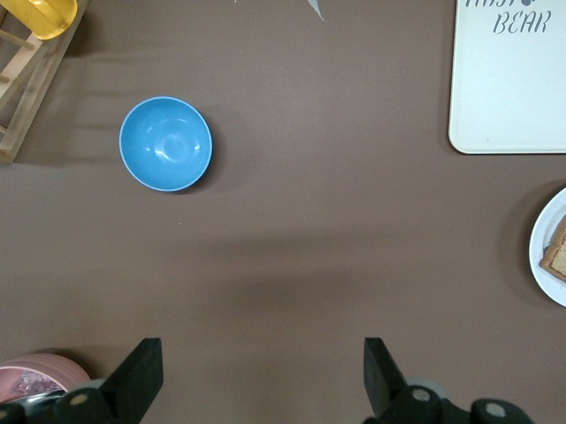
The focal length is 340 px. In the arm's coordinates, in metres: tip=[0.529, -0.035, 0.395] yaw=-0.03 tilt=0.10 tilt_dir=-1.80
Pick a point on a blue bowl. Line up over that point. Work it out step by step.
Blue bowl: pixel (165, 140)
Going straight down, the gripper lands at: (284, 208)
Gap right in the image ≈ -0.180 m
Gap up in the image ≈ 0.110 m
Image right, in the arm's axes = (cos(yaw), sin(yaw)) = (cos(-0.03), sin(-0.03)) = (1.000, -0.030)
Image up, in the arm's axes = (-sin(yaw), cos(yaw)) = (0.030, 1.000)
Move = gap right × image right + gap up × image up = -0.180 × (1.000, -0.030) + 0.110 × (0.030, 1.000) = (-0.177, 0.115) m
New position = tip + move = (0.529, -0.035) + (-0.177, 0.115) = (0.352, 0.080) m
Length of the move = √((-0.177)² + 0.115²) = 0.211 m
Lined up before moving (within 0.02 m)? 0.211 ≥ 0.02, so no
